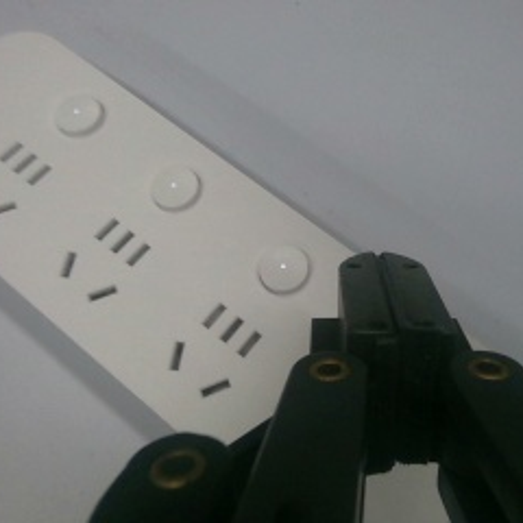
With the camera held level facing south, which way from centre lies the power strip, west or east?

east

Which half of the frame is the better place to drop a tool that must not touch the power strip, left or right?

right

